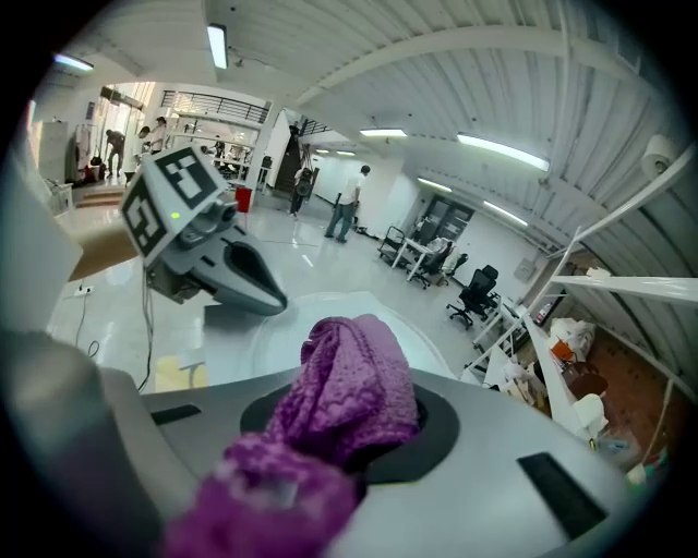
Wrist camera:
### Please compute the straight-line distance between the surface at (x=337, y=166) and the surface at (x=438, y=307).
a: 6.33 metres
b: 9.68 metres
a

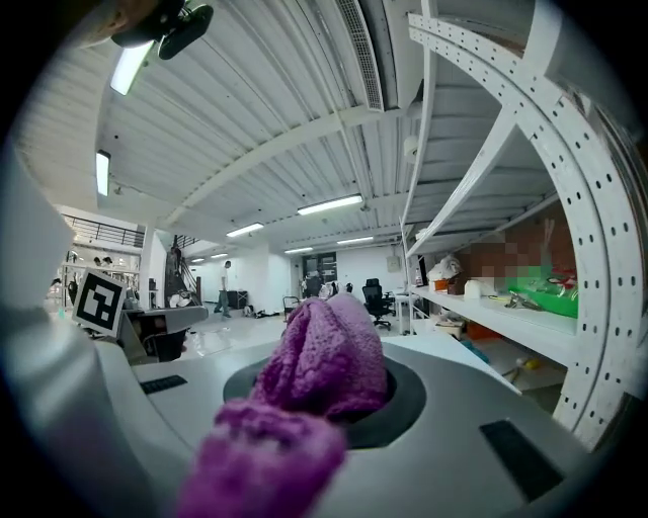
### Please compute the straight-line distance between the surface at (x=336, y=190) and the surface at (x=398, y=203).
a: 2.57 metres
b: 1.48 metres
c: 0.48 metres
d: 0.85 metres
b

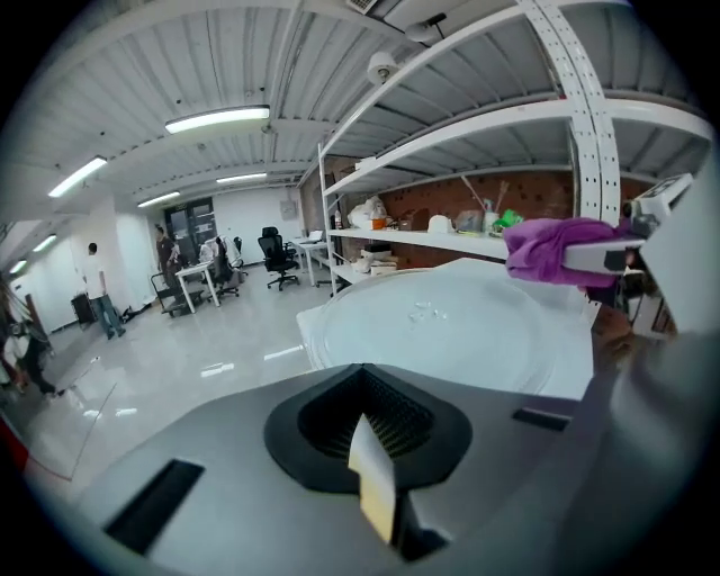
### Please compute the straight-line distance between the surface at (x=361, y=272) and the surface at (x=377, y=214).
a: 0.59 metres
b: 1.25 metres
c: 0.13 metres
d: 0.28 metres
a

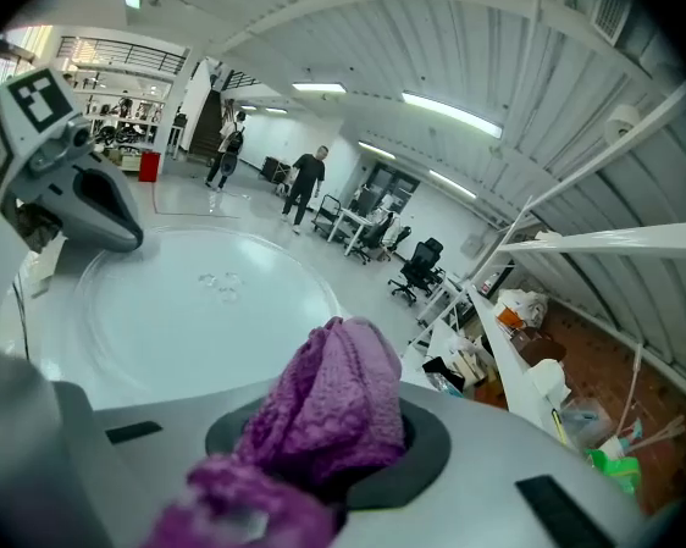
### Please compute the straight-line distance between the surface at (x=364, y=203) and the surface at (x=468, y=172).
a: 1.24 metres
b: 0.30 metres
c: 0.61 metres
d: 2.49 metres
d

